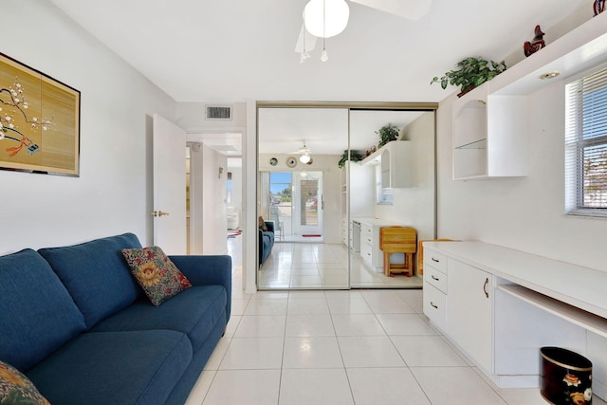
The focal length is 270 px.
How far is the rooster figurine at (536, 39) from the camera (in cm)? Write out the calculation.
Opposite edges: (542, 31), (525, 56)
Real size ≈ 21.3 cm
Apparent size = √((542 − 525)² + (56 − 31)²) = 30 px
Distance from the camera = focal length × real size / apparent size = 270 × 21.3 / 30 = 191.7 cm
